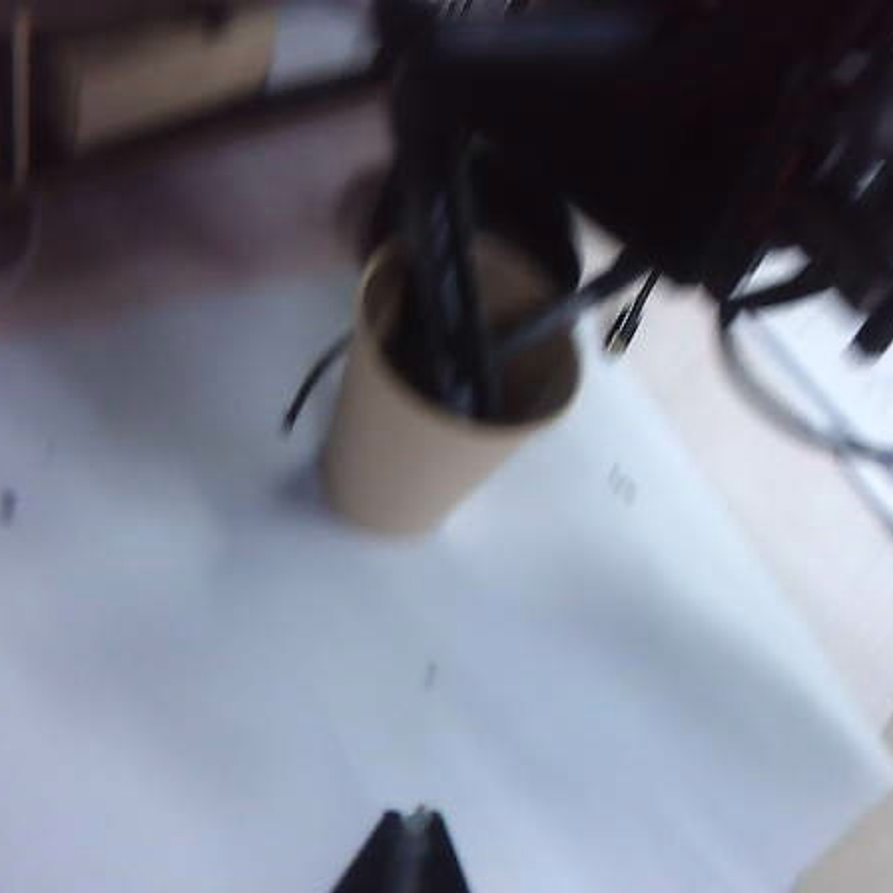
1. What is the remaining forward travel for the fingers to reach the paper sheet at (184, 678)?
A) 22.3 centimetres B) 46.9 centimetres C) 32.3 centimetres D) 15.4 centimetres
D)
2. Relative to the gripper, how far over to the left or right is the paper sheet at (184, 678)?
A) right 9.3 centimetres B) left 9.3 centimetres
B)
